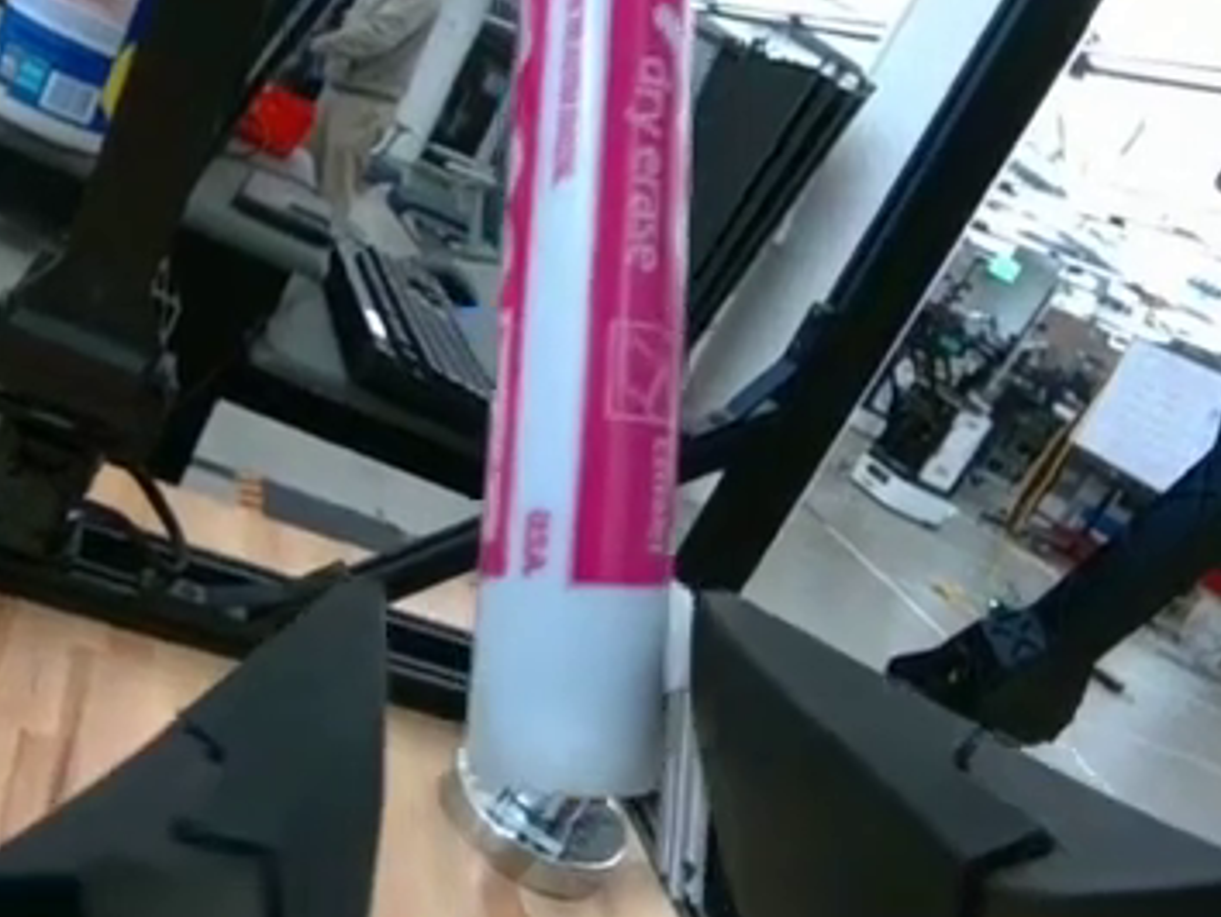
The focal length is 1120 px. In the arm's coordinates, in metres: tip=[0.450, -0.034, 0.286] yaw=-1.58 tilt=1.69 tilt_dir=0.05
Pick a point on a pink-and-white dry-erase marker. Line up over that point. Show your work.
Pink-and-white dry-erase marker: at (584, 329)
Where the gripper would land: (554, 635)
Offset right in the image ≈ -0.009 m (measured parallel to the ground, though from here the point appears right of the landing spot)
Offset up in the image ≈ 0.007 m
Image right, in the arm's axes = (cos(yaw), sin(yaw)) = (cos(-1.58), sin(-1.58)) = (-0.009, -1.000)
Image up, in the arm's axes = (-sin(yaw), cos(yaw)) = (1.000, -0.009)
Move = offset right · image right + offset up · image up = -0.009 · (-0.009, -1.000) + 0.007 · (1.000, -0.009) = (0.007, 0.009) m
New position = tip + move = (0.450, -0.034) + (0.007, 0.009) = (0.457, -0.025) m
Length of the move = √(0.007² + 0.009²) = 0.011 m
Lined up before moving (within 0.02 m)? 0.011 < 0.02, so yes
